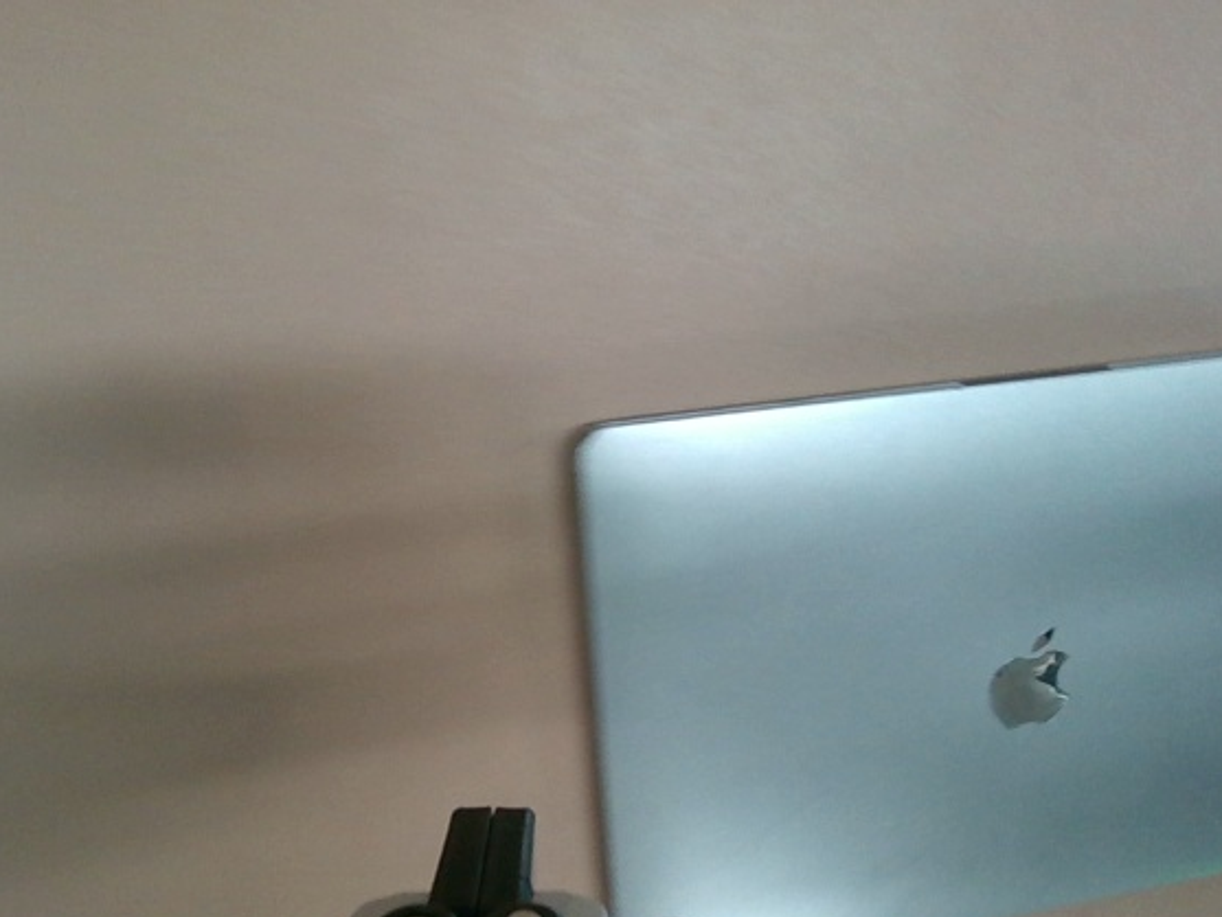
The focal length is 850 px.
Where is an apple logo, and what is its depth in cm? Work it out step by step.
Location: (1025, 696)
Edges: (996, 716), (1064, 661)
Size in pixels = √((1064 − 996)² + (716 − 661)²) = 87 px
True size ≈ 3.1 cm
Distance = focal length × true size / size in pixels = 850 × 3.1 / 87 = 30.3 cm
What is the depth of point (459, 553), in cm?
26.1
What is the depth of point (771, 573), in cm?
27.3
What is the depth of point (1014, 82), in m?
0.249
